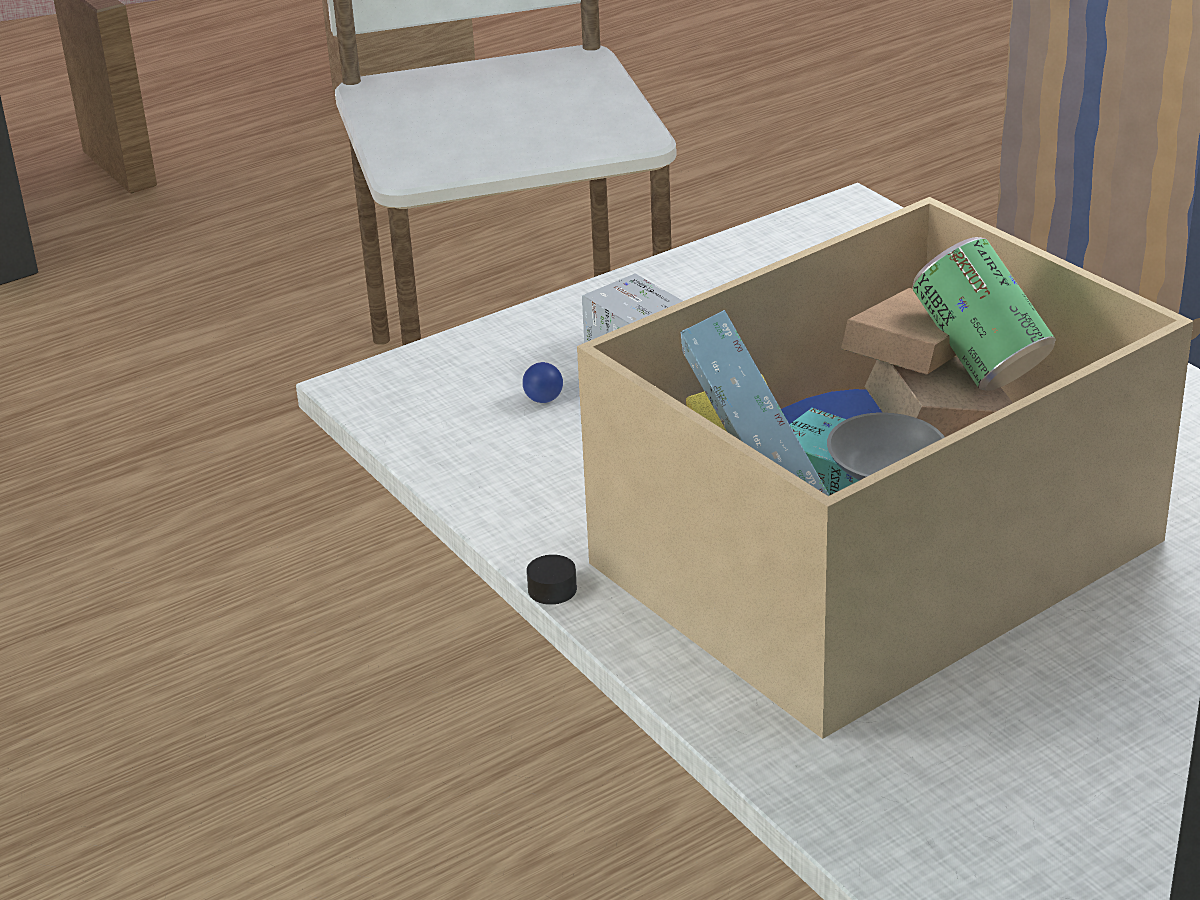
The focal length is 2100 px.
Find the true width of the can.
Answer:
Around 0.2 ft
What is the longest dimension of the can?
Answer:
Around 0.4 ft
